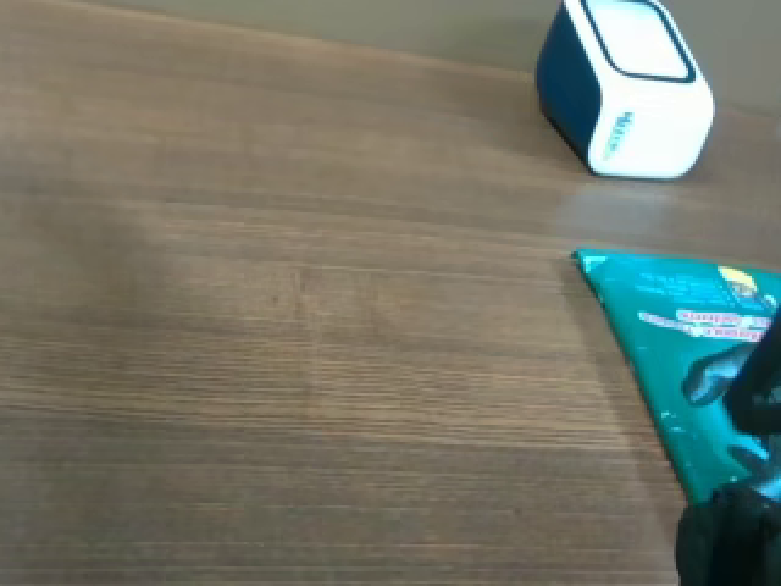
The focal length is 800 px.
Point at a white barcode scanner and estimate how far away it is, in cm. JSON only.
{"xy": [623, 86], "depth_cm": 50.5}
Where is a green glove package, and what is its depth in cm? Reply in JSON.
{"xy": [689, 306], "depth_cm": 41.6}
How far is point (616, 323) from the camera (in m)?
0.399
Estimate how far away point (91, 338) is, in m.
0.326
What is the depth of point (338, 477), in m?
0.297
